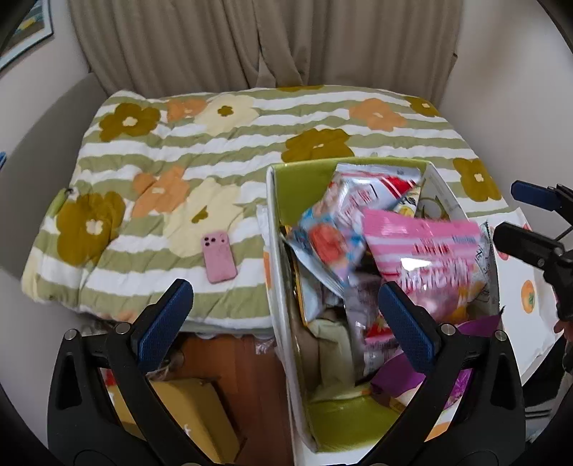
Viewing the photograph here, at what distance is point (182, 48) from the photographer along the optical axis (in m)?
0.805

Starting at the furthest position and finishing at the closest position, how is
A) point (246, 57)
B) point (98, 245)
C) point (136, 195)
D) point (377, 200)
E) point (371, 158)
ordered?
point (246, 57)
point (136, 195)
point (98, 245)
point (371, 158)
point (377, 200)

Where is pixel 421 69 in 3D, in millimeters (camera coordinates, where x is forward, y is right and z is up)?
(930, 847, 951)

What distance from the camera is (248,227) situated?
0.565m

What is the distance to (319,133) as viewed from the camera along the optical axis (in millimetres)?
761

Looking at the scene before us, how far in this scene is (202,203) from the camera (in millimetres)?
604

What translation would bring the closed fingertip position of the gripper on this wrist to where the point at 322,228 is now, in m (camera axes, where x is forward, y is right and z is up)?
(0.042, 0.030, 0.029)

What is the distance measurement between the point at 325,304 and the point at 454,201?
22.4 centimetres

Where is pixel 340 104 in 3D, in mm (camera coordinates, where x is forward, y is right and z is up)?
(886, 250, 536)

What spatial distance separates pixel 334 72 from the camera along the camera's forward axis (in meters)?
1.012

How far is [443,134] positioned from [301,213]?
0.988 metres

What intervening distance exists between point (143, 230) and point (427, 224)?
0.650 meters

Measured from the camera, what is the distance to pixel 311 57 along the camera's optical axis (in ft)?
3.125

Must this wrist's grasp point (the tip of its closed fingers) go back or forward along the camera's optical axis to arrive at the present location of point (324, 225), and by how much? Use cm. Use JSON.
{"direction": "forward", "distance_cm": 4.2}

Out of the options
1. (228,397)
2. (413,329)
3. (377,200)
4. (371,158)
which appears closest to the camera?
(413,329)

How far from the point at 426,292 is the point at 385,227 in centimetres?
6.1

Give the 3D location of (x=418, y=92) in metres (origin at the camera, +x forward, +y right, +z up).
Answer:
(1.070, 0.870, 0.848)

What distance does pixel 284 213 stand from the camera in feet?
0.978

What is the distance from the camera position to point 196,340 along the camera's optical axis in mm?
798

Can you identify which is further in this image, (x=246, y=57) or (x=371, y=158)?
(x=246, y=57)

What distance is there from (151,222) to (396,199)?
0.616 m

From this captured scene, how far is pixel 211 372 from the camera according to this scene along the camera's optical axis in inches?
28.84

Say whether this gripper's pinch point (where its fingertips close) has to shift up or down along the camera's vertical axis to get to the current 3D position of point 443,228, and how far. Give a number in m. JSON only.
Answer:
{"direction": "up", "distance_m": 0.029}

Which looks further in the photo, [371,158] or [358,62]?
[358,62]

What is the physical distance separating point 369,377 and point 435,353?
0.160 meters

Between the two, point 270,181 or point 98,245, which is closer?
point 270,181

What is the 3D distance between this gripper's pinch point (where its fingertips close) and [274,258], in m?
0.055
